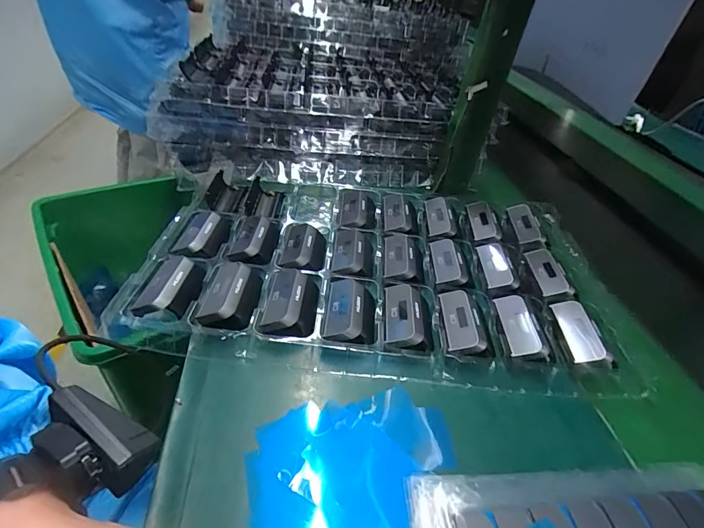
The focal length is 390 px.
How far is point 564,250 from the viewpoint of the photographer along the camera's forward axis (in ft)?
1.59

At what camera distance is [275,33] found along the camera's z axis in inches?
30.71

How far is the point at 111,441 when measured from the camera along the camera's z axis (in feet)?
0.72

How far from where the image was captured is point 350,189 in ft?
1.84

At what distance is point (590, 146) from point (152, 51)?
1.18m

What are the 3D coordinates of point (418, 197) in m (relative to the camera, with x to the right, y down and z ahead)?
(0.096, -0.097, 0.562)

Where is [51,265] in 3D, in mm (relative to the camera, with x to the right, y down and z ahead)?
(-479, 2, 616)

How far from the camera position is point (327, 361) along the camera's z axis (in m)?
0.35

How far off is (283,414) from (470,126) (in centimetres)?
43.1

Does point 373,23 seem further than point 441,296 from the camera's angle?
Yes

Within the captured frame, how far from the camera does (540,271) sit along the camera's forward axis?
1.471 feet

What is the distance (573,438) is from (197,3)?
154.8cm

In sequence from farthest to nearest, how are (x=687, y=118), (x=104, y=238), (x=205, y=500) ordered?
1. (x=687, y=118)
2. (x=104, y=238)
3. (x=205, y=500)

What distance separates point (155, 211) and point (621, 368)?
936 mm

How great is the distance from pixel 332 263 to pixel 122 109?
42.28 inches

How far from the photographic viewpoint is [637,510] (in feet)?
0.86

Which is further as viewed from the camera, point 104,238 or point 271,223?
point 104,238

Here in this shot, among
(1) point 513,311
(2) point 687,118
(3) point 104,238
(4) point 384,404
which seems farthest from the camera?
(2) point 687,118

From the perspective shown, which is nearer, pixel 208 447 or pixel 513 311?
pixel 208 447

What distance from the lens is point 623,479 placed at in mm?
282

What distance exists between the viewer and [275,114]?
55.6 centimetres

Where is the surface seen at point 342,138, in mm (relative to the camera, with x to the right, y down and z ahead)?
(-14, -187, 574)

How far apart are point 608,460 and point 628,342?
137 mm
